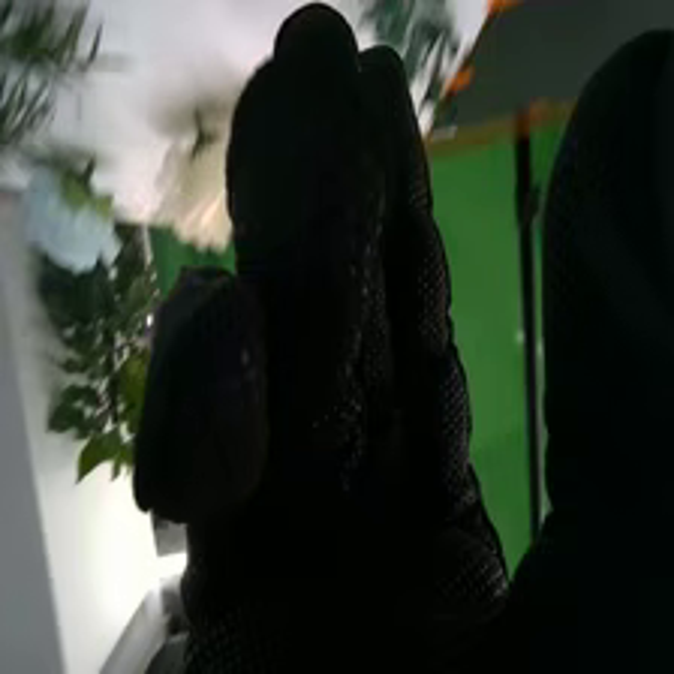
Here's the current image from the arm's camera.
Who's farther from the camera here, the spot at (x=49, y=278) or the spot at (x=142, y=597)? spot at (x=142, y=597)
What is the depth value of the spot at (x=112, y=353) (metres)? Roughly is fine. 2.7
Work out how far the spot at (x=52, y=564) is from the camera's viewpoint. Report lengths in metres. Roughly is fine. 2.4
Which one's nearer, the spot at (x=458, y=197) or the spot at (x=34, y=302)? spot at (x=458, y=197)
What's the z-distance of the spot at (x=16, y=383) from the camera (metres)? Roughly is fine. 2.3
